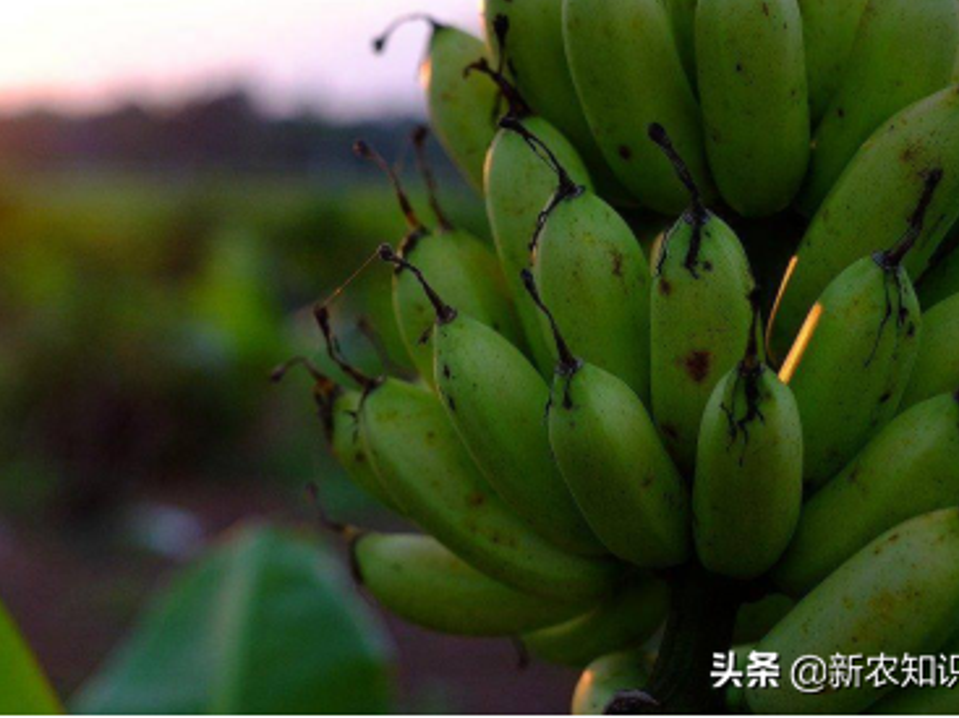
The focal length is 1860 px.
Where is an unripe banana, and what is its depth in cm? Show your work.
Position in the image: (696, 319)
Endpoints: (665, 134), (685, 473)
Apparent size = √((685 − 665)² + (473 − 134)²) = 340 px
Real size ≈ 10.5 cm
Distance from the camera = focal length × real size / apparent size = 1860 × 10.5 / 340 = 57.4 cm
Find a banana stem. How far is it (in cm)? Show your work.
Position in the image: (691, 648)
Endpoints: (662, 714), (719, 578)
Apparent size = √((719 − 662)² + (714 − 578)²) = 147 px
Real size ≈ 4.7 cm
Distance from the camera = focal length × real size / apparent size = 1860 × 4.7 / 147 = 59.5 cm
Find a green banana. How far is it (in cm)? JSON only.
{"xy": [631, 66], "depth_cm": 61.9}
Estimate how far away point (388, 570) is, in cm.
66.7
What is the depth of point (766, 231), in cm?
65.8
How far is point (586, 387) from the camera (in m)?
0.569
